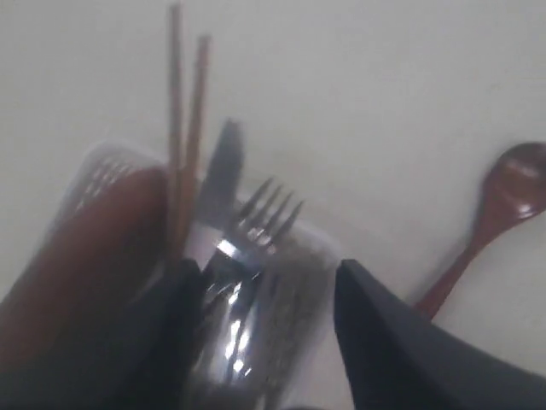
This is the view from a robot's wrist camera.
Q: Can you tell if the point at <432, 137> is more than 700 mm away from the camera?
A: Nope.
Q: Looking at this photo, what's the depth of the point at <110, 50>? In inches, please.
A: Depth: 13.9 in.
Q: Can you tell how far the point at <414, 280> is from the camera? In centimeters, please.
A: I'd estimate 27.2 cm.
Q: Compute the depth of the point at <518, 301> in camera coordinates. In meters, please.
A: I'd say 0.260 m.
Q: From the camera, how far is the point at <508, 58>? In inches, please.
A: Its depth is about 11.5 in.
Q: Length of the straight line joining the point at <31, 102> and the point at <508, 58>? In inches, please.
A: They're about 14.5 in apart.
